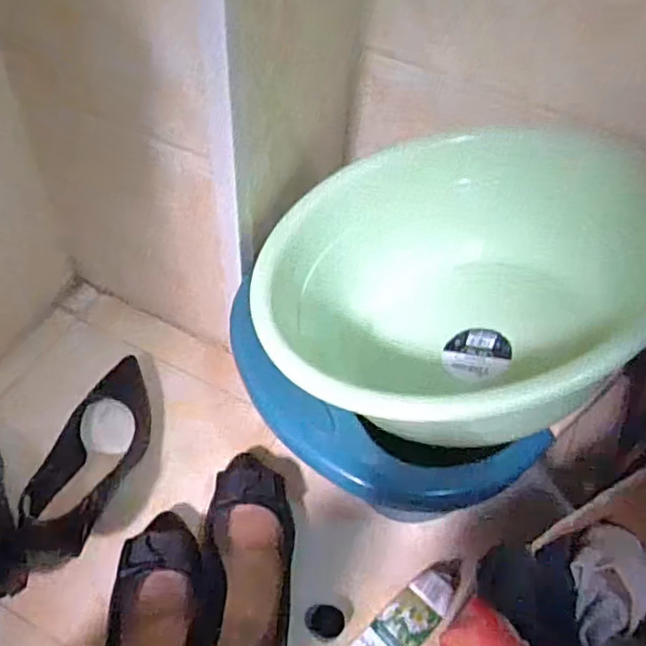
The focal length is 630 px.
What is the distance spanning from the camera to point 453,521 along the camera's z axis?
2.072 feet

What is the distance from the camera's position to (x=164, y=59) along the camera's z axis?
1.666 ft

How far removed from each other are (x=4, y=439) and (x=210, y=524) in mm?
270

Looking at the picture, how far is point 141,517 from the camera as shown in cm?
63.4

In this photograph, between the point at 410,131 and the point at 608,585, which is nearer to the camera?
the point at 608,585

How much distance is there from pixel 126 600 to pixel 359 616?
21.7cm

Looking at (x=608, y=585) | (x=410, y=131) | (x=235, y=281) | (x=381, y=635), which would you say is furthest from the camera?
(x=410, y=131)

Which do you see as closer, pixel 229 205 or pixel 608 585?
pixel 608 585

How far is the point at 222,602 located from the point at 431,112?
55.3cm

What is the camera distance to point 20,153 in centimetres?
64.7

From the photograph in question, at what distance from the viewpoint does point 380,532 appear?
64.0cm

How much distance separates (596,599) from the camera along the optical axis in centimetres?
50.0

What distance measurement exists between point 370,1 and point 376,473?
0.471 m

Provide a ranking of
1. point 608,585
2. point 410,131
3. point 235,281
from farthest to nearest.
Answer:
point 410,131 > point 235,281 > point 608,585

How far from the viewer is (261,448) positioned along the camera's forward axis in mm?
680

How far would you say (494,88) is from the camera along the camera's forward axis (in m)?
0.662

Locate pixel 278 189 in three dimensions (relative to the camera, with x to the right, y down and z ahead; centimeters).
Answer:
(-4.6, -14.0, 66.7)

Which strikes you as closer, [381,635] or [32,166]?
[381,635]

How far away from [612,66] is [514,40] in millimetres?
99

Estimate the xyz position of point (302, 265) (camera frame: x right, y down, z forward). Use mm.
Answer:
(-20, -58, 639)

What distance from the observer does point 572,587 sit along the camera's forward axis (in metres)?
0.512

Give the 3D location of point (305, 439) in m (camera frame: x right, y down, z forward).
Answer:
(-0.015, 0.101, 0.541)

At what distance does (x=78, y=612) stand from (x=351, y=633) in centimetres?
25.7
